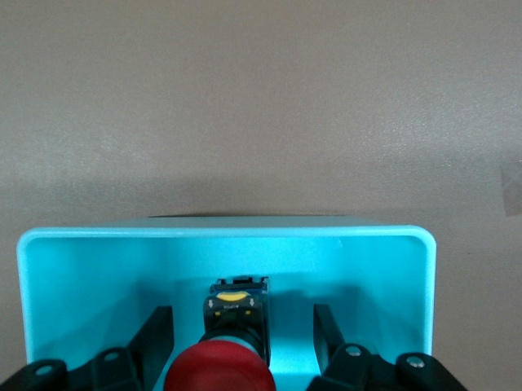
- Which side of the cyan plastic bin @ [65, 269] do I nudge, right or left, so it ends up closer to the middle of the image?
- left
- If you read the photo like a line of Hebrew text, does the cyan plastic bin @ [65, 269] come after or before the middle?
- after
